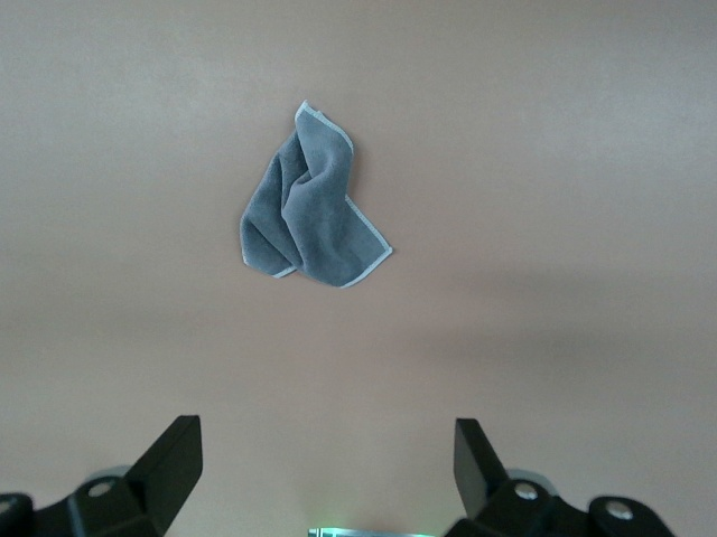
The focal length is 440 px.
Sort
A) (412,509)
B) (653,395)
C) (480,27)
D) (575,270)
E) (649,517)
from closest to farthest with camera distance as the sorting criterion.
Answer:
1. (649,517)
2. (480,27)
3. (575,270)
4. (653,395)
5. (412,509)

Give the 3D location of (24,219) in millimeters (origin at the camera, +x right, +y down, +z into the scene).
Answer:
(-431, -65, 548)

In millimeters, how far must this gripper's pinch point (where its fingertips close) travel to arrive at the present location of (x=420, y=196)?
407

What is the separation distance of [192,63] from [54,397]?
1.628 feet

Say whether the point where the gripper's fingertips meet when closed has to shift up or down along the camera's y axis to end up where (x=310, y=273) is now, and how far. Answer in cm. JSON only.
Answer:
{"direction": "up", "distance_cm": 5.6}

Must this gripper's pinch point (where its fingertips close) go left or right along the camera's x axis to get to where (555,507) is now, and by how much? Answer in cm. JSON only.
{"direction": "right", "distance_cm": 5.7}

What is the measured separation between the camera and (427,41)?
491 mm

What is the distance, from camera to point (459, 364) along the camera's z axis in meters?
0.58

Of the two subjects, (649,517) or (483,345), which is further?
(483,345)

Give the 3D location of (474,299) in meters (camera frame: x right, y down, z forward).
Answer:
(0.147, 0.038, 0.562)

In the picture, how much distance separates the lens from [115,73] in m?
0.51

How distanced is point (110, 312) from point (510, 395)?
0.55m

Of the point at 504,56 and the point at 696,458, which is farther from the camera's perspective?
the point at 696,458

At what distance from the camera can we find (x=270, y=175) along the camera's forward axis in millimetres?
523

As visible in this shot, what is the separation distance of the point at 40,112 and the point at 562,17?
620 millimetres

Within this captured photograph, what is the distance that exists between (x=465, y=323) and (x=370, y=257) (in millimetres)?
154

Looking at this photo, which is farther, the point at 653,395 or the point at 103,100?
the point at 653,395

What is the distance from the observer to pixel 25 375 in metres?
0.60

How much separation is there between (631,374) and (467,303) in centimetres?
24.9

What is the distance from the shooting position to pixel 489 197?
531 mm

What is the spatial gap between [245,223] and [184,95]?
0.543 feet

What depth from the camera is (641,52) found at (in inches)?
19.24

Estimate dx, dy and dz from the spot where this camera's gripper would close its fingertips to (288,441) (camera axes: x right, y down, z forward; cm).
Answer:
(-9.3, 18.6, 45.5)

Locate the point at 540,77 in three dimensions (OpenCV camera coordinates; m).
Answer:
(0.207, -0.223, 0.497)

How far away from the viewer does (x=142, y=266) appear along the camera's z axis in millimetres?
560

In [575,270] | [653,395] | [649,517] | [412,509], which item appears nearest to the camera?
[649,517]

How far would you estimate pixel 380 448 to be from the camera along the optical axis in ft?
2.03
